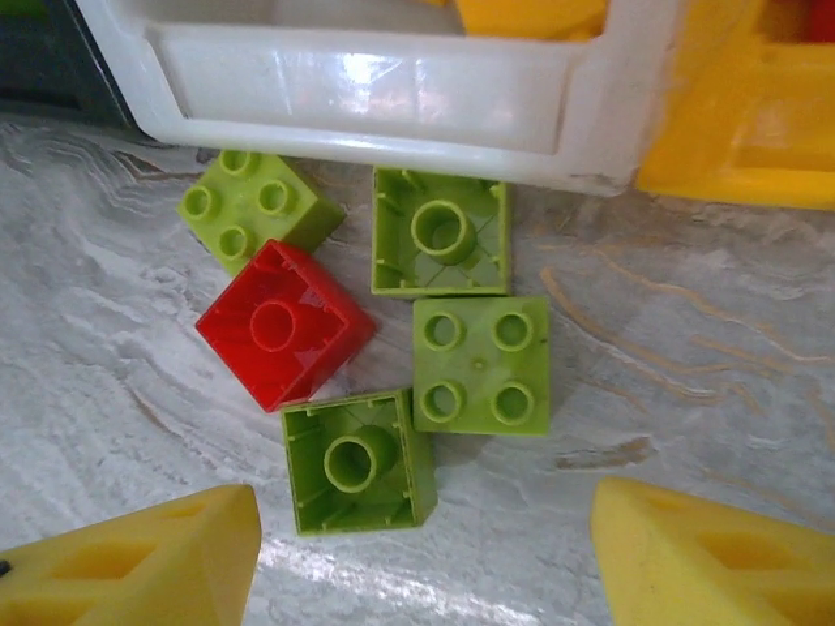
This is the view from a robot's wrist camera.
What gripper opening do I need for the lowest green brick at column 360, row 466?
around 1.4 inches
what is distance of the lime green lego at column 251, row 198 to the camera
around 5.3 inches
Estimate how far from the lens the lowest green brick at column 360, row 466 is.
around 5.1 inches
